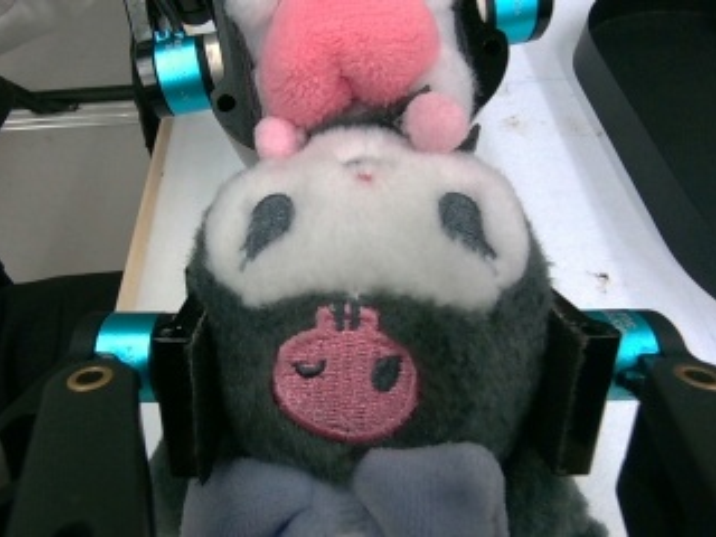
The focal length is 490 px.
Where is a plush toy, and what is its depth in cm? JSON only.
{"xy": [352, 54], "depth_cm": 6.6}
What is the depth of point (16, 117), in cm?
147.8
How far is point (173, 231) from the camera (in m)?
0.305
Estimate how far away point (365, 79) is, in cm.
6.6
